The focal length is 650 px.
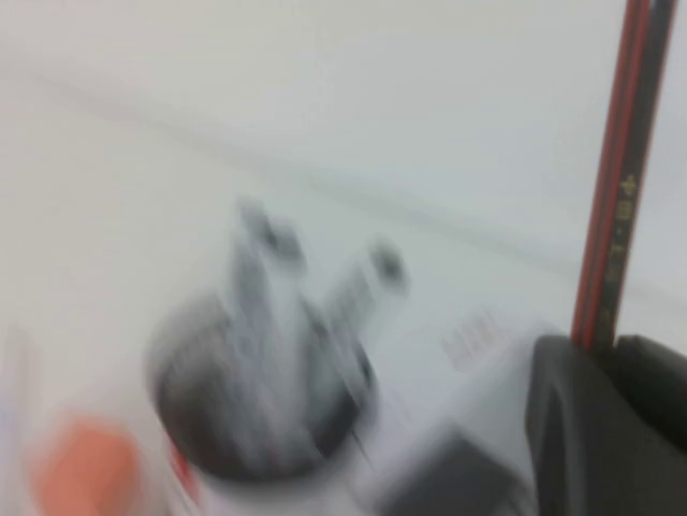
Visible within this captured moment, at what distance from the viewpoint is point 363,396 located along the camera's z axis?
29.7 cm

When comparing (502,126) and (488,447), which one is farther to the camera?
(502,126)

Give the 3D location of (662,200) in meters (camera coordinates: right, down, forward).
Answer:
(0.284, -0.056, 0.566)

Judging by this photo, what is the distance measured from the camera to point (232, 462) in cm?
27.1

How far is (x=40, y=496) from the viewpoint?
32.9 cm

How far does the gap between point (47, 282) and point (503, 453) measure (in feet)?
1.15

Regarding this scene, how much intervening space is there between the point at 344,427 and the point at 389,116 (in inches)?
15.01

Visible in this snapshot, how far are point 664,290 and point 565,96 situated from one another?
7.87 inches

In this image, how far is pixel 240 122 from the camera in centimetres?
64.2

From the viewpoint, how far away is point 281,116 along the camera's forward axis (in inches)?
24.71

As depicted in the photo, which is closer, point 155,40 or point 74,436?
point 74,436

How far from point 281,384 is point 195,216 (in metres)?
0.35

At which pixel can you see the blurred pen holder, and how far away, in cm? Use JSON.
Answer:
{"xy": [259, 409], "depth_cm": 27.9}

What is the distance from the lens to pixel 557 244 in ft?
2.02

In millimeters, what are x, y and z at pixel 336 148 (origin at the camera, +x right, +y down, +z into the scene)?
(2, -114, 632)

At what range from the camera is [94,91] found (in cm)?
69.1

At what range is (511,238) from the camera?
62.9 centimetres
